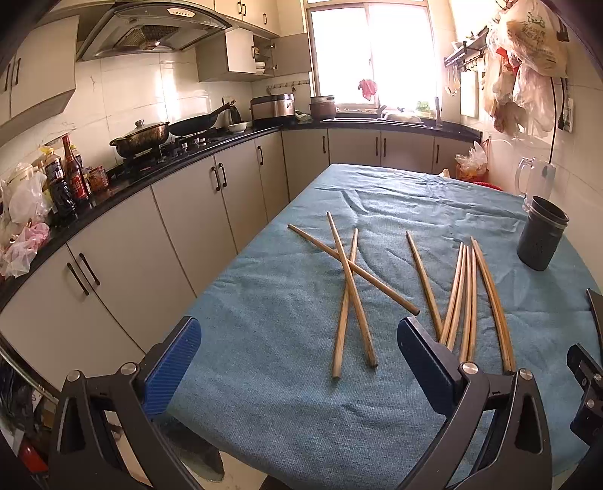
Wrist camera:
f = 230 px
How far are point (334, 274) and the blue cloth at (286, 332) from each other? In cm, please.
about 9.8 centimeters
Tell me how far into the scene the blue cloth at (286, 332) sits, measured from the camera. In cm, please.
about 21.0 centimeters
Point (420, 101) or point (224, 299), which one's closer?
point (224, 299)
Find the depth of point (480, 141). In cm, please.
about 103.2 centimeters
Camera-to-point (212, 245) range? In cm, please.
about 112.3 centimeters
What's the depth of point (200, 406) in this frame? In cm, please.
about 14.6 centimeters
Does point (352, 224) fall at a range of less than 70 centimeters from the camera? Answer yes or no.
yes
